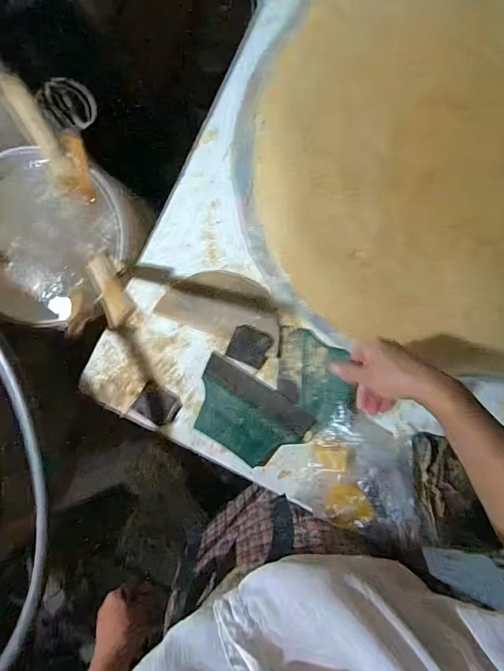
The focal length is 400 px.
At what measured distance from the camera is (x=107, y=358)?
2.170 ft

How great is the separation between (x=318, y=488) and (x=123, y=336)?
400 mm

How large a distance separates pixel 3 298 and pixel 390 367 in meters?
0.665

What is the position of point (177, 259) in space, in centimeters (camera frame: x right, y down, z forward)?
(-12.1, -12.4, 65.0)

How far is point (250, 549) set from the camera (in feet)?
2.067

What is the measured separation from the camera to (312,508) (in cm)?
63.6

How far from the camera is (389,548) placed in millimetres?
607

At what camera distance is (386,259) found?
601 mm

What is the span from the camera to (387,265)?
60.1cm

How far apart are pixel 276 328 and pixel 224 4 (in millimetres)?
854

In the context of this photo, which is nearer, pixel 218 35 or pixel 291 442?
pixel 291 442

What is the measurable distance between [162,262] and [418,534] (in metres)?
0.580

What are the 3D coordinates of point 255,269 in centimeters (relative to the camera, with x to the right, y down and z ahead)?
(0.5, -10.6, 64.4)

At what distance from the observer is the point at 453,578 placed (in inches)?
25.60

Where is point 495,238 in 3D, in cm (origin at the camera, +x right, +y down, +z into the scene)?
(36.8, -14.7, 60.7)

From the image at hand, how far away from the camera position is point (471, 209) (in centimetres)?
59.5

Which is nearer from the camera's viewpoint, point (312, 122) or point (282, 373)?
point (312, 122)

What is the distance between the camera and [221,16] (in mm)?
978

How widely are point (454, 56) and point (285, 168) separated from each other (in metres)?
0.284

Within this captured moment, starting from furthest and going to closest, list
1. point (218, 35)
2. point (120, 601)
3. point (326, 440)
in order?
point (218, 35) → point (326, 440) → point (120, 601)

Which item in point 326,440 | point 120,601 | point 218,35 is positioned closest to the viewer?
point 120,601

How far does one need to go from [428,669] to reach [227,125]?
2.205ft

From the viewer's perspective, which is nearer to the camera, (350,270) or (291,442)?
(350,270)
